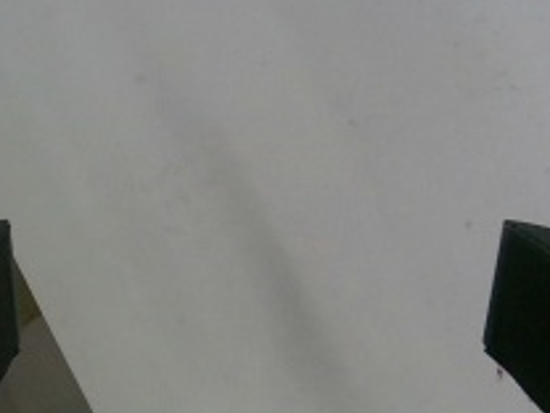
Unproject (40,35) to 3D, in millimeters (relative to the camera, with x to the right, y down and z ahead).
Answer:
(-91, -67, 215)

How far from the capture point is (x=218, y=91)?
0.220 m

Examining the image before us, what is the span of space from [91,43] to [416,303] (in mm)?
160

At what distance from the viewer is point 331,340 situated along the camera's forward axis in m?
0.227

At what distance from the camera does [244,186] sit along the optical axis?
0.730 ft

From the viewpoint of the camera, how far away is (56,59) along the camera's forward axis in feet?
0.707

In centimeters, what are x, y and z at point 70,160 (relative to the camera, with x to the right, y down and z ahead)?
(-8.0, -1.8, 21.7)

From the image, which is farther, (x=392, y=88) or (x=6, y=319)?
(x=392, y=88)

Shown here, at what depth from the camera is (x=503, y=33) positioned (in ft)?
0.745

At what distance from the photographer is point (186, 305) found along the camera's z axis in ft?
0.730

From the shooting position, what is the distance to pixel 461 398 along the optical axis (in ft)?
0.758

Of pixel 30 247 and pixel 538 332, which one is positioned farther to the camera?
pixel 30 247

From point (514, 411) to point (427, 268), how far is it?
65mm

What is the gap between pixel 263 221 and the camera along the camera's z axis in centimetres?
22.3

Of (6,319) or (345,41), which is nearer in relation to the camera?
(6,319)

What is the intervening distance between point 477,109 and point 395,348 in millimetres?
95

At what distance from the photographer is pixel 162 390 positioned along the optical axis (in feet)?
0.731

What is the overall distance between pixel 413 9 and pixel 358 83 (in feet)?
0.112

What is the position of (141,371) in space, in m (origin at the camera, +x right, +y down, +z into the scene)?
(-0.053, 0.066, 0.222)

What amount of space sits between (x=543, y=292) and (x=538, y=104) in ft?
0.520

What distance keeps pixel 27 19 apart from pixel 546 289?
0.666 feet
